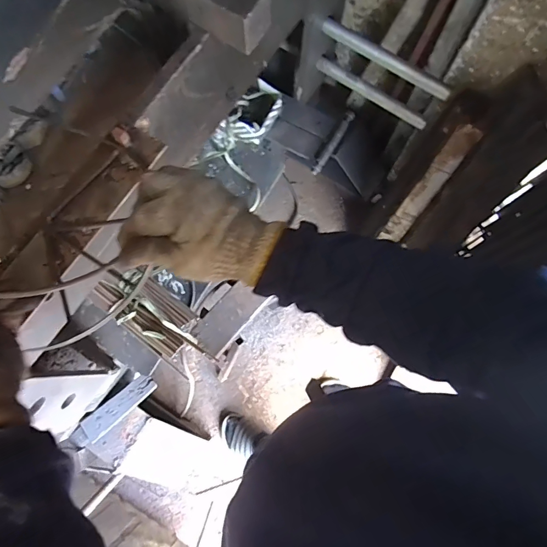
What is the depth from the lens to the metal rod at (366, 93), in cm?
82.1
